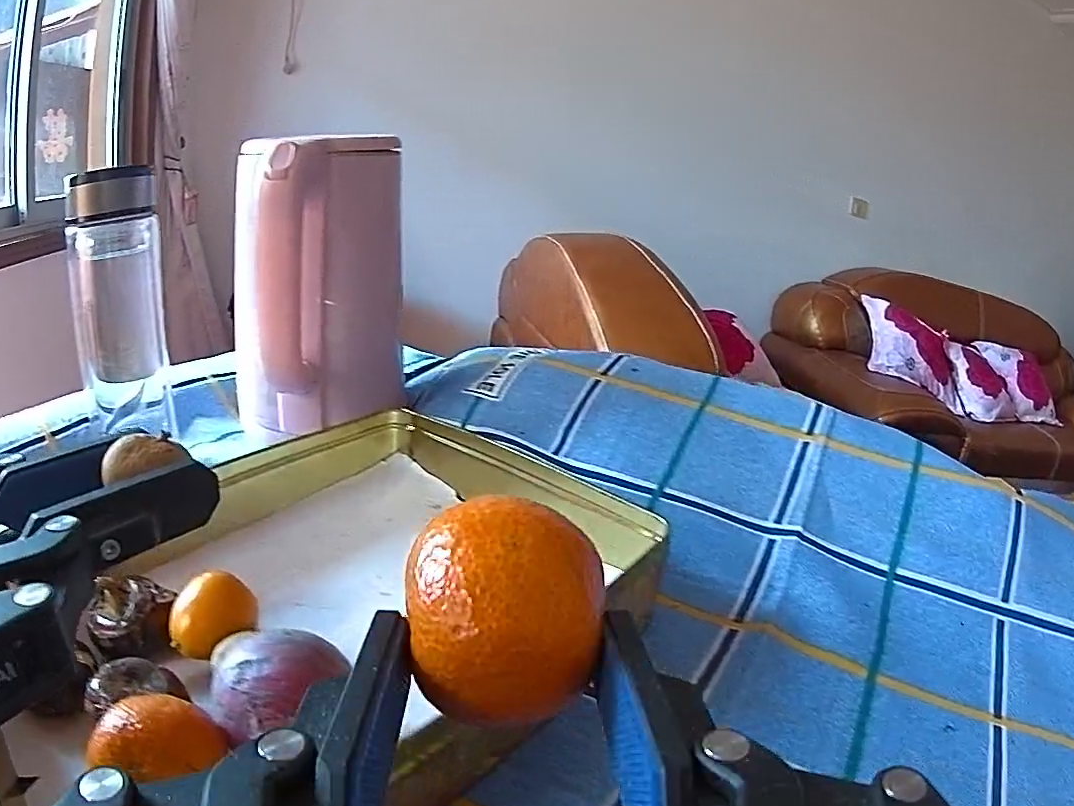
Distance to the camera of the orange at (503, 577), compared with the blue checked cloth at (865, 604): closer.
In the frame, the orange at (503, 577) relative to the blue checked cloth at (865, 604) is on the left.
